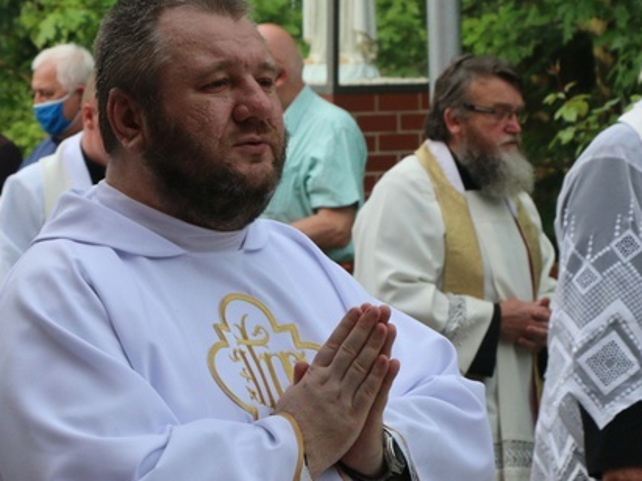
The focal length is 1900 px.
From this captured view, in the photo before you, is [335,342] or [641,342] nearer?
[335,342]

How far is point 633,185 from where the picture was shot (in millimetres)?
5072

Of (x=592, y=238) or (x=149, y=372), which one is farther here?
(x=592, y=238)

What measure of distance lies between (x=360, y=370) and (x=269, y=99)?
0.45m

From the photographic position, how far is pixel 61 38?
48.9 feet

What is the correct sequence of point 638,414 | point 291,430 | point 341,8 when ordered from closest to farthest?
point 291,430 → point 638,414 → point 341,8

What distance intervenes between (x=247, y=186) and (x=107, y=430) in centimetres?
47

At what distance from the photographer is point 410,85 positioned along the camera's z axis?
8.55 m

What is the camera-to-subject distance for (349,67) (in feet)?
28.6

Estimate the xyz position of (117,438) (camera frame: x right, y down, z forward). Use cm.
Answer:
(-29, 28, 268)

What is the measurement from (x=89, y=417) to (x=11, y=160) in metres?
5.55

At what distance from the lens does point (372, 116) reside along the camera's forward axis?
8514mm

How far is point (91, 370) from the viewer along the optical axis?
2.73 m

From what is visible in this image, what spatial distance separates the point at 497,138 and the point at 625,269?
3.22ft

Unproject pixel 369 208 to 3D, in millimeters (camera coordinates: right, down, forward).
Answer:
(151, -100, 5946)

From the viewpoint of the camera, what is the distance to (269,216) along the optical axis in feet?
21.5

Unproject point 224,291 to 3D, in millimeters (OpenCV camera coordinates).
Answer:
(-155, 81, 3053)

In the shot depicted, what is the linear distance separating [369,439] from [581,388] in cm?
210

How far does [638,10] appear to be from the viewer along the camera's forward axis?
12.6 m

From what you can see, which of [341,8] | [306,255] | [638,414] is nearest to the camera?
[306,255]

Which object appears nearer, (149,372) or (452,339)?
(149,372)

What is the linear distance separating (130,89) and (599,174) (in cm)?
235

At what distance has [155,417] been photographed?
2763 mm
